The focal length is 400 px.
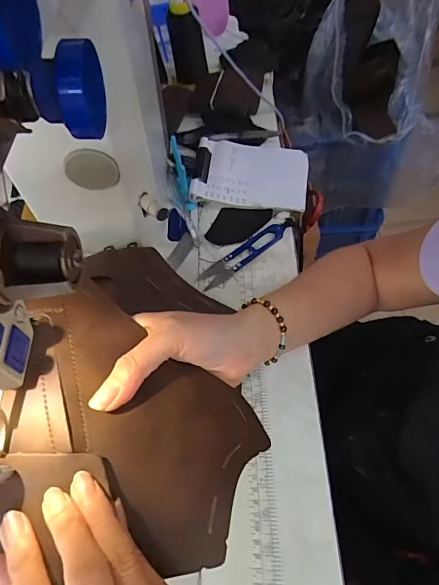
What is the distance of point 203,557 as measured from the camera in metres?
0.204

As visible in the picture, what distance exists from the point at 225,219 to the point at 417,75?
0.425 metres

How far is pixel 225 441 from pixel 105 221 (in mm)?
278

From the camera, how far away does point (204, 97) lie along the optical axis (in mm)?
581

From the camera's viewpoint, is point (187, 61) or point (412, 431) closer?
point (412, 431)

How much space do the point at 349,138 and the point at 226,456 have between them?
23.50 inches

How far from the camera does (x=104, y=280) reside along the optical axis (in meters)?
0.403

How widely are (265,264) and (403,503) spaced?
28.0 cm

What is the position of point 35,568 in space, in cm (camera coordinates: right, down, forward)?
(-7.8, 11.7, 16.8)

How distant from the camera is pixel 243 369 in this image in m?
0.275

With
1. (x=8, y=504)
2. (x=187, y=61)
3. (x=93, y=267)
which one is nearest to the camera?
(x=8, y=504)

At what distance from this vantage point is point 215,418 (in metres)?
0.238

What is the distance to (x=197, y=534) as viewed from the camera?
0.680 ft

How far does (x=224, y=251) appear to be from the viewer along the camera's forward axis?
47.1cm

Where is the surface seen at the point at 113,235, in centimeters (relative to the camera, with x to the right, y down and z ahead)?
(-11.9, -6.5, 44.5)

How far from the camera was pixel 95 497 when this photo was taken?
19.0cm

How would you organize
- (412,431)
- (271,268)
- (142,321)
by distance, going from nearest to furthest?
(142,321)
(412,431)
(271,268)

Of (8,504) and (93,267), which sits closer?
(8,504)

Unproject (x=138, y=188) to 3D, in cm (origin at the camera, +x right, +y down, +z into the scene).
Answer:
(-8.1, -10.4, 39.6)

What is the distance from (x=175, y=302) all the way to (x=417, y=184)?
0.664 metres

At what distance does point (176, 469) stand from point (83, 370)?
3.03 inches

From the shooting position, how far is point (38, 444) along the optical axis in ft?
0.670

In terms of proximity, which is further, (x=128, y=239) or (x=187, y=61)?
(x=187, y=61)
